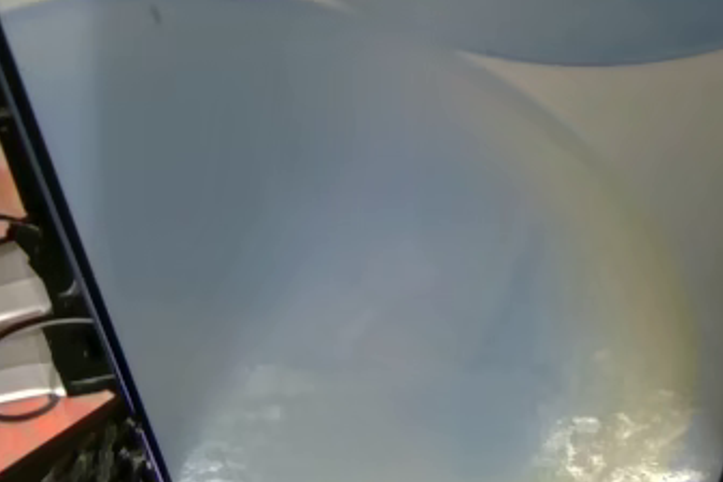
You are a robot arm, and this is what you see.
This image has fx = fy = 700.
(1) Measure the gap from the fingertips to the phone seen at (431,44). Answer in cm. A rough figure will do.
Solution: It measures 6 centimeters.
